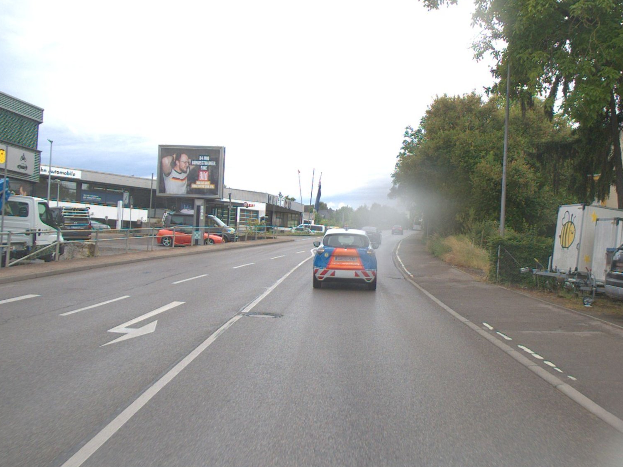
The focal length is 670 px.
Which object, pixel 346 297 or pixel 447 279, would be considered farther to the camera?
pixel 447 279

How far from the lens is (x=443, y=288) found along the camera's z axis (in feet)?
59.4

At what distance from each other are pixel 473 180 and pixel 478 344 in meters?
33.3

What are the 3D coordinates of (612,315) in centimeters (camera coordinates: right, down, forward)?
(544, 142, 1187)

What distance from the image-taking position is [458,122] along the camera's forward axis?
143ft

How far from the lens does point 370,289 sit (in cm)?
1713

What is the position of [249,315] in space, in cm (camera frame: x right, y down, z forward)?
(-106, 135, 1163)

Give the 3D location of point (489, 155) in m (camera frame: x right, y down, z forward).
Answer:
(10.85, -4.53, 40.16)

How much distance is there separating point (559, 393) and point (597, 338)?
3754 mm

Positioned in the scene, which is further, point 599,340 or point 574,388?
point 599,340

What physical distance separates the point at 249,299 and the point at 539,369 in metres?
7.69

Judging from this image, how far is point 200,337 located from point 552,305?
7.94m

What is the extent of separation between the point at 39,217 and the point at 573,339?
17.4m

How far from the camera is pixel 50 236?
73.2 ft

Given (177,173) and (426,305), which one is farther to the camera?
(177,173)

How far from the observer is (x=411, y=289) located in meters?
17.6

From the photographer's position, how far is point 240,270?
21849mm

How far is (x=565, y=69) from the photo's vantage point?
1775 centimetres

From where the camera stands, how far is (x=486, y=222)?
34251 mm

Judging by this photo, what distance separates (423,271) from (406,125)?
158ft

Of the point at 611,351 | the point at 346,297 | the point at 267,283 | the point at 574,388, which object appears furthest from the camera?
the point at 267,283

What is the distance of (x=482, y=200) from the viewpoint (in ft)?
132

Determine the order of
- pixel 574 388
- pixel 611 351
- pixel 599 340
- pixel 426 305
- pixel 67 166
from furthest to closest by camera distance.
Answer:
pixel 67 166
pixel 426 305
pixel 599 340
pixel 611 351
pixel 574 388
